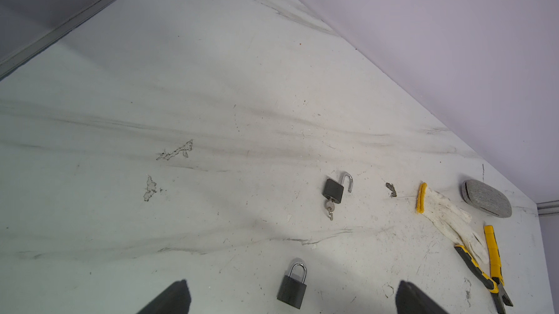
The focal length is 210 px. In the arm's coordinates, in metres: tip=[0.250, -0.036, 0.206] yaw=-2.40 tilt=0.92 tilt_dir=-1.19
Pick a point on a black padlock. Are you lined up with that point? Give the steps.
Black padlock: at (291, 294)
Spot straight below the gripper: (226, 276)
Gap right in the image ≈ 0.080 m
Gap up in the image ≈ -0.021 m
Image right, in the arm's axes = (cos(yaw), sin(yaw)) = (cos(-2.40), sin(-2.40)) = (-0.737, -0.675)
Image up, in the arm's axes = (-sin(yaw), cos(yaw)) = (0.675, -0.737)
Move = gap right * image right + gap up * image up = 0.080 * (-0.737, -0.675) + (-0.021) * (0.675, -0.737) = (-0.073, -0.039) m
Target = tip + move = (0.250, -0.036) + (-0.073, -0.039) = (0.177, -0.075) m
Distance to move = sqrt((-0.073)^2 + (-0.039)^2) = 0.083 m
Lined up (within 0.02 m)? 0.083 >= 0.02, so no
